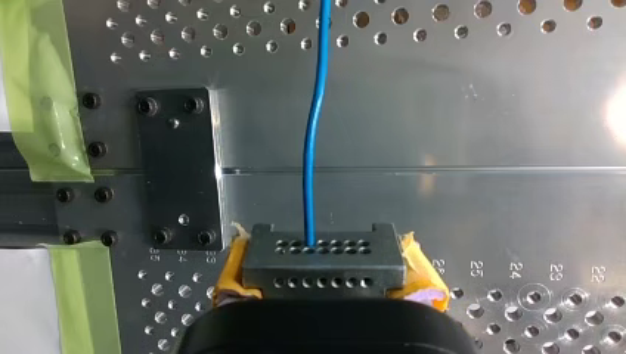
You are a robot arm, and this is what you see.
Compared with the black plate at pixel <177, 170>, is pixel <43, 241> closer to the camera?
Nope
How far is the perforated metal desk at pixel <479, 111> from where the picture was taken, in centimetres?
22.9
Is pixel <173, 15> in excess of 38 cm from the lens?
Nope
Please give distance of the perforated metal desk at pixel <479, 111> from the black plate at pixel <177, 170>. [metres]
0.176
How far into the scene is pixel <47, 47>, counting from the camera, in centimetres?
27.8
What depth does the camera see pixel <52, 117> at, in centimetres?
28.4
